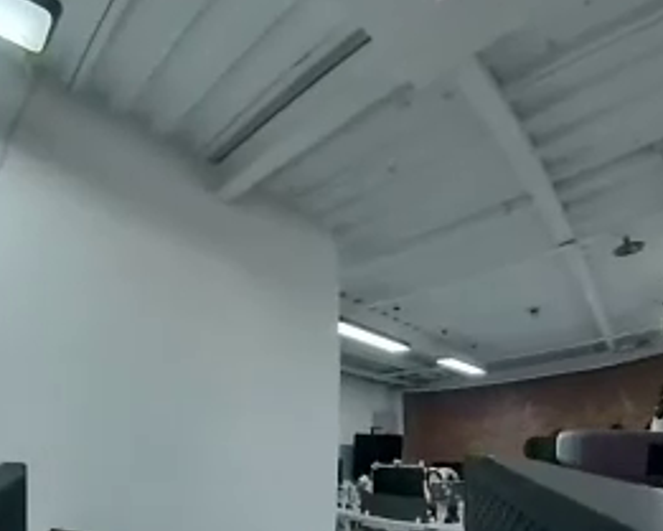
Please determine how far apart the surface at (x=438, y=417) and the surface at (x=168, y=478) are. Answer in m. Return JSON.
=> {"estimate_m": 5.51}
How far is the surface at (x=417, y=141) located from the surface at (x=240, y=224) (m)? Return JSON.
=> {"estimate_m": 1.02}
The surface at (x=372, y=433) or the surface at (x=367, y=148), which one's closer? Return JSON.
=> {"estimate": "surface at (x=367, y=148)"}
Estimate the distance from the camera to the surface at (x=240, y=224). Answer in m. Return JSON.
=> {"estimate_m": 2.02}
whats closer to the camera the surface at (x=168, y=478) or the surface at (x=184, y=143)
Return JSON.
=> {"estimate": "surface at (x=168, y=478)"}
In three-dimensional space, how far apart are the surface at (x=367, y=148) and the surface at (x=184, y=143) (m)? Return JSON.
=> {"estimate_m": 0.95}
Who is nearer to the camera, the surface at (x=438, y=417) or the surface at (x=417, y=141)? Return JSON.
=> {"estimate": "surface at (x=417, y=141)"}
